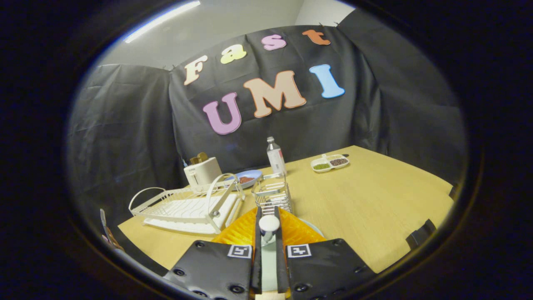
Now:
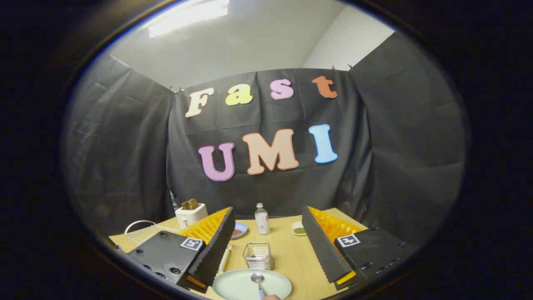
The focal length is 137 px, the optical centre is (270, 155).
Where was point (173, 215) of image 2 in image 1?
[186, 180]
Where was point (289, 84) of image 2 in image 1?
[280, 37]
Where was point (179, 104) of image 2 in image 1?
[176, 78]
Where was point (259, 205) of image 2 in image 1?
[269, 138]
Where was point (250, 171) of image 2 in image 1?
[257, 114]
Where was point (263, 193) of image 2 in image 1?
[275, 137]
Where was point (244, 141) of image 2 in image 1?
[246, 88]
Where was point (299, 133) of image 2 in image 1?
[300, 74]
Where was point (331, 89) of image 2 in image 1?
[323, 38]
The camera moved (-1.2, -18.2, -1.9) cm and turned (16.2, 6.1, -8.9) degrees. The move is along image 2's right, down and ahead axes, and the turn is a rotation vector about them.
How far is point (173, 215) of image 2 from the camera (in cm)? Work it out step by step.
In image 1: (186, 180)
Lens distortion: too large to triangulate
Depth ≈ 84.0 cm
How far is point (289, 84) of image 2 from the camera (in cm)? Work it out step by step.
In image 1: (280, 37)
Lens distortion: too large to triangulate
Depth ≈ 97.8 cm
